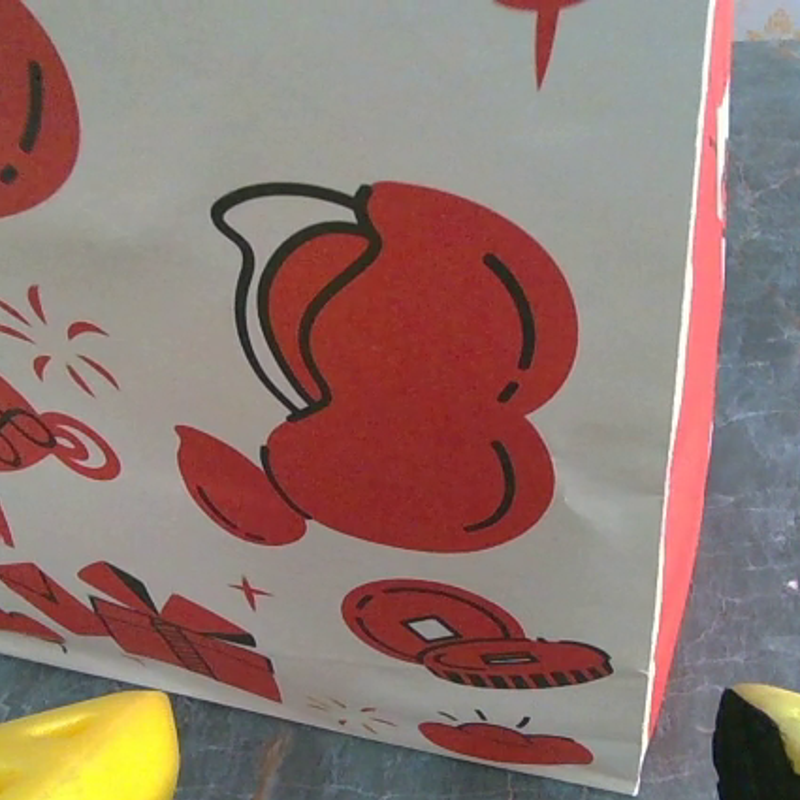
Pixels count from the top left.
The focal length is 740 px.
The paper bag seen at x=320, y=377 — how far ahead of the fingertips along the approach axis in m? Digits only. 0.025
Checking alignment with the paper bag seen at x=320, y=377: does the arm go left or right? left
How far vertically does the paper bag seen at x=320, y=377 sit from the gripper's forward line, in the gripper's own frame in m? Digits only. Use signs: + is down. -0.038
